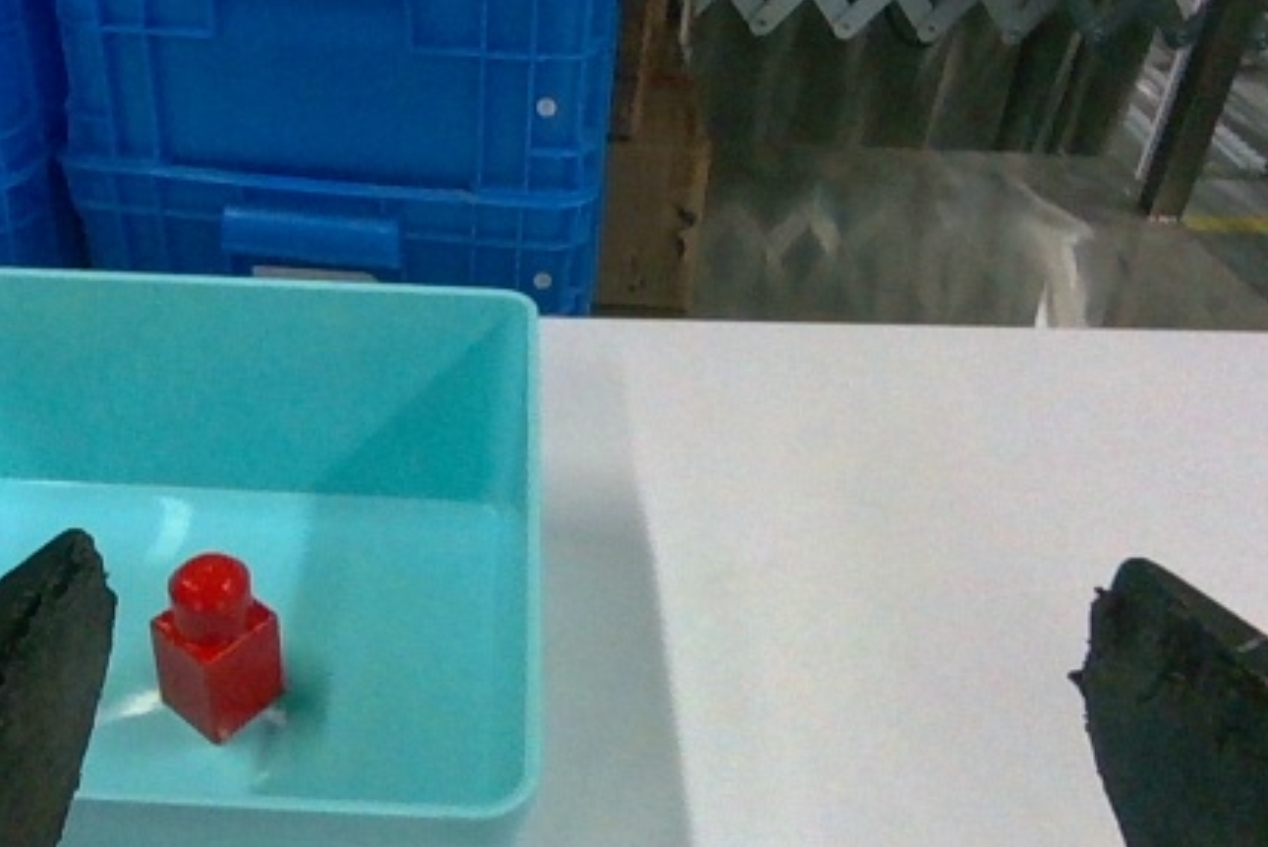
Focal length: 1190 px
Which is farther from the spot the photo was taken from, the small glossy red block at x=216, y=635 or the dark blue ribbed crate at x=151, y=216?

the dark blue ribbed crate

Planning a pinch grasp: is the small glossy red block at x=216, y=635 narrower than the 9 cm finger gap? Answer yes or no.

yes

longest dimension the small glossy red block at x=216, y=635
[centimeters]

about 6.3 cm

